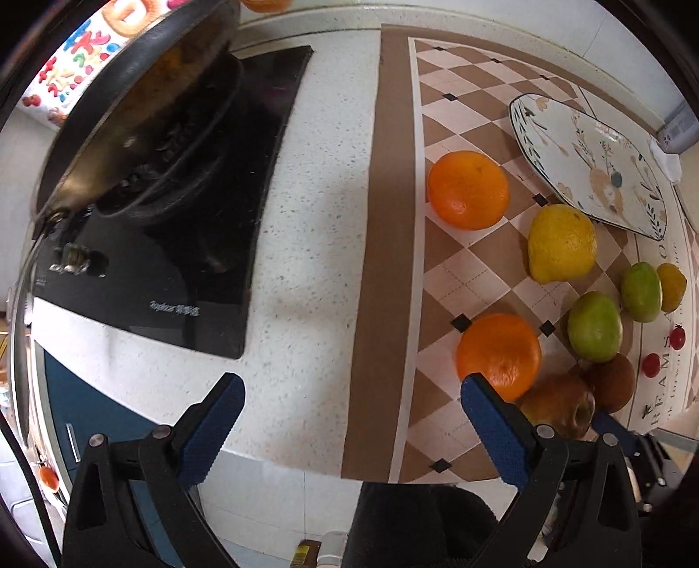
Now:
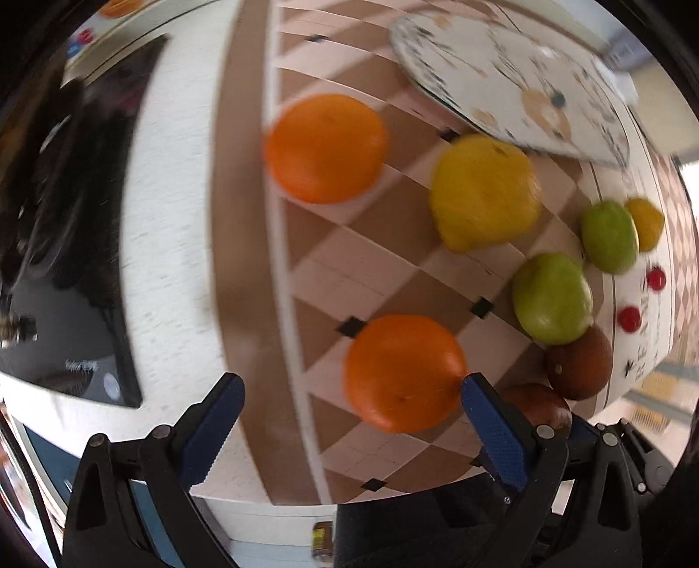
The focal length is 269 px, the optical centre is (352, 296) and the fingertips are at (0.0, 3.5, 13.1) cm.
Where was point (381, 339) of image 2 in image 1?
[488, 326]
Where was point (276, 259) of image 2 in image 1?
[415, 260]
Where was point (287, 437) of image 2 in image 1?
[387, 406]
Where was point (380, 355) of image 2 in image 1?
[489, 341]
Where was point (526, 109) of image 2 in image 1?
[592, 186]
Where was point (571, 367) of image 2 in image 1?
[602, 386]
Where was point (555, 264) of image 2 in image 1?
[600, 298]
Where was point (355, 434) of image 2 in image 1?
[442, 413]
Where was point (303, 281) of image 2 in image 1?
[433, 280]
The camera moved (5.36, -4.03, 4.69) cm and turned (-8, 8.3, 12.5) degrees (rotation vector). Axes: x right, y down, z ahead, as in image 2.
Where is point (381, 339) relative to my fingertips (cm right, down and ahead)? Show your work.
Same point in image 1: (488, 326)
Lens distortion: small
Corrected for the turn = (488, 326) rotated by (8, -8.3, -12.5) degrees = (442, 264)
Disparity in y = 264 - 339 = -75 px
Pixels from centre = 264 - 296 = -32 px
Depth = (focal length * move down - pixels from centre * move ahead) / disparity = (269 * (-4.03) - (-32) * 4.69) / (-75) = (-1084.07 - (-150.08)) / (-75) = -933.99 / (-75) = 12.5 cm
Right of the camera = (x - centre x) * depth / focal length = (381 - 352) * 12.5 / 269 = 1.3 cm
Down from the camera = (y - centre y) * depth / focal length = (339 - 296) * 12.5 / 269 = 2.0 cm
Offset = (right, down, depth) - fingertips = (1.3, 2.0, 12.5) - (0.0, 3.5, 13.1) = (1.3, -1.5, -0.6) cm
Between the fingers? maybe
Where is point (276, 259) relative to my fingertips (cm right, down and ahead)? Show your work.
Same point in image 1: (415, 260)
Lens distortion: small
Corrected for the turn = (415, 260) rotated by (8, -8.3, -12.5) degrees = (363, 213)
Disparity in x = 363 - 276 = 87 px
Pixels from centre = 363 - 352 = 11 px
Depth = (focal length * move right - pixels from centre * move ahead) / disparity = (269 * 5.36 - 11 * 4.69) / 87 = (1441.84 - 51.59) / 87 = 1390.25 / 87 = 16.0 cm
Right of the camera: about -4.7 cm
Down from the camera: about -2.3 cm
Offset = (right, down, depth) - fingertips = (-4.7, -2.3, 16.0) - (0.0, 3.5, 13.1) = (-4.7, -5.8, 2.9) cm
Between the fingers? no
